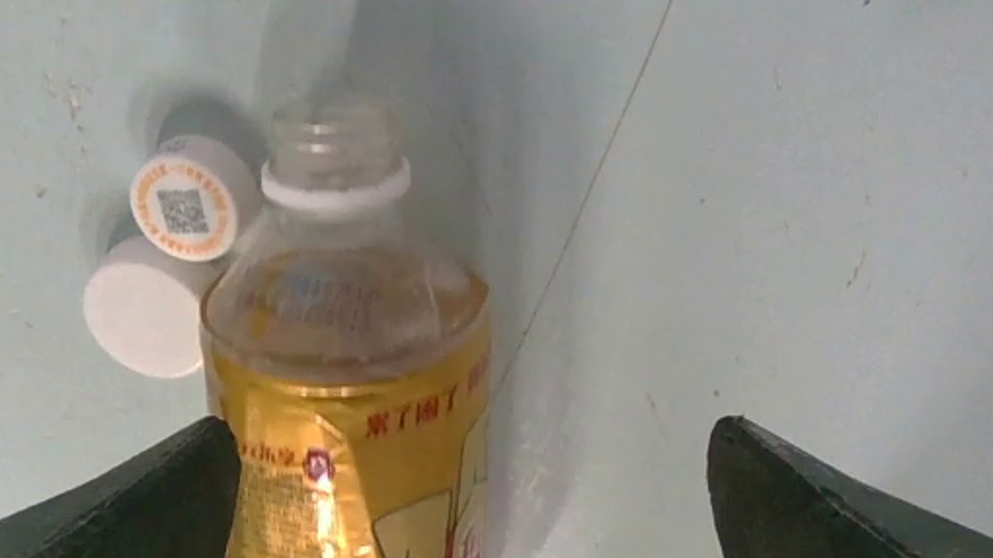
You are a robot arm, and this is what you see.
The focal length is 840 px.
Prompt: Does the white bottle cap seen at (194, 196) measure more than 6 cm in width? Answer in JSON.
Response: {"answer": false}

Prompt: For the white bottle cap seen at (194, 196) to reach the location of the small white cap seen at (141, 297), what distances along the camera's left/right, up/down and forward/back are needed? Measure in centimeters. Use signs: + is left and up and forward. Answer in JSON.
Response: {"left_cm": 2.1, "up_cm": -2.4, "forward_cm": 2.0}

